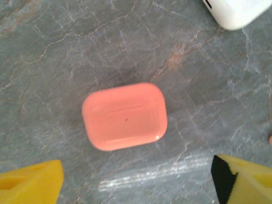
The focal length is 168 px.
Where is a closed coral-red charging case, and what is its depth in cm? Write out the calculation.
Position in the image: (125, 116)
Opposite edges: (85, 125), (165, 108)
Size in the image = √((165 - 85)² + (125 - 108)²) = 82 px
Physical size ≈ 5.8 cm
Distance from the camera = focal length · physical size / size in the image = 168 · 5.8 / 82 = 11.9 cm
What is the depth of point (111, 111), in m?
0.115
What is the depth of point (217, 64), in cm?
13.6
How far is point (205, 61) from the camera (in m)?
0.135
